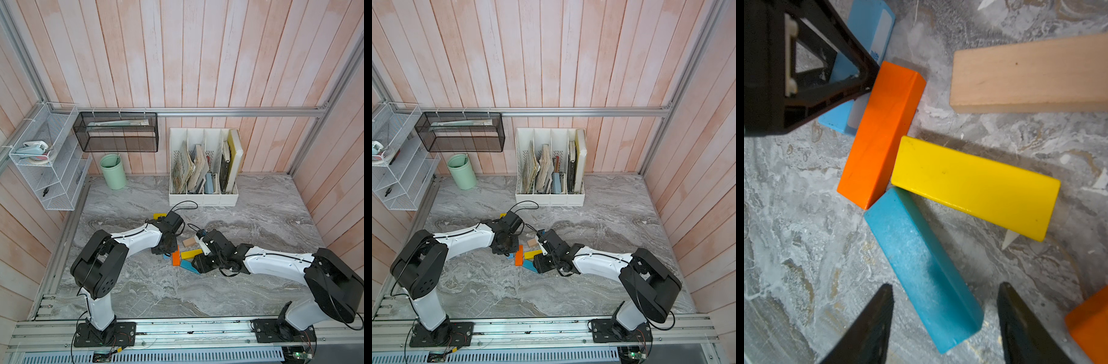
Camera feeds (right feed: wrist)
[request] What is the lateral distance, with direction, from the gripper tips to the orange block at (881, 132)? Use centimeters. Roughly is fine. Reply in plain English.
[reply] For the orange block at (881, 132): 4 cm left.
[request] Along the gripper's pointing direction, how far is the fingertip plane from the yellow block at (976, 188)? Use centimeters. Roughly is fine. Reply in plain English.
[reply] I'd say 3 cm.
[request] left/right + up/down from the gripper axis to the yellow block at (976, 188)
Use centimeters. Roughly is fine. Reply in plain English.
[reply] I'd say 1 cm right and 3 cm up.
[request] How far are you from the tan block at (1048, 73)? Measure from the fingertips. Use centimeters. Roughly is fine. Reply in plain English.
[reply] roughly 11 cm
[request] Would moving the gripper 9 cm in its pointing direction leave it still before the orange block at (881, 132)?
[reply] Nope
